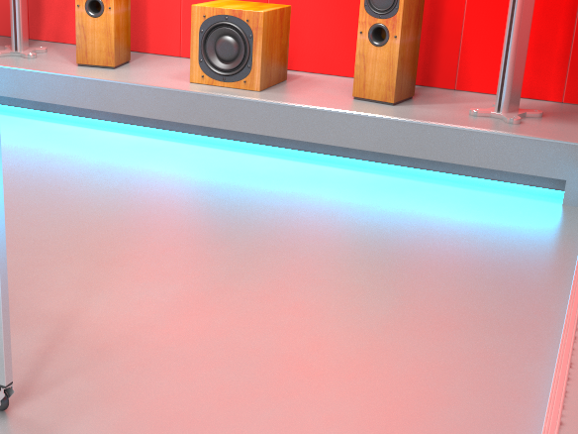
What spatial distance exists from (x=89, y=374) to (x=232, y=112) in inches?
80.4

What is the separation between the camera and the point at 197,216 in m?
3.11

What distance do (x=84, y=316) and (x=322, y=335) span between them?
2.07 feet

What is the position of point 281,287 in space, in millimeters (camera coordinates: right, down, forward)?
(-22, 207, 2572)

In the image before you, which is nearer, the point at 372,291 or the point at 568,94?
the point at 372,291

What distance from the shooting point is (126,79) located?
13.5 feet

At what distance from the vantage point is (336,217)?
319cm

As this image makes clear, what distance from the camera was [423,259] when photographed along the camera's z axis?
286 centimetres

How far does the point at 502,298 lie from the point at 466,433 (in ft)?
2.51

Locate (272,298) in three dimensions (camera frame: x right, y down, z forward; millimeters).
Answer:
(-47, 232, 2497)

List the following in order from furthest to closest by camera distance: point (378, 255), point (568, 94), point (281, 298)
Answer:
point (568, 94) → point (378, 255) → point (281, 298)

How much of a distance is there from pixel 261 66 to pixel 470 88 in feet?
3.43

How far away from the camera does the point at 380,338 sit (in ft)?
7.57

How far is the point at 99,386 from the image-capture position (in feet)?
6.51

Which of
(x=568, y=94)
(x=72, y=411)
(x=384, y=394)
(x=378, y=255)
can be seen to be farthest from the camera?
(x=568, y=94)

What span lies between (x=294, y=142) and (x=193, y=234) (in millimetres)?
1226

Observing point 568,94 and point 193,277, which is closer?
point 193,277

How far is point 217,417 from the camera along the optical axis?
74.8 inches

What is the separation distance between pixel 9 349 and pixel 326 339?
83cm

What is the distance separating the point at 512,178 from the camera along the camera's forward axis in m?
3.74

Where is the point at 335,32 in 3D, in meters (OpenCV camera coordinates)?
(0.23, -0.93, 4.43)

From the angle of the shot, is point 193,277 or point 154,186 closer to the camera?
point 193,277

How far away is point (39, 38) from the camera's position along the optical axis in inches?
200
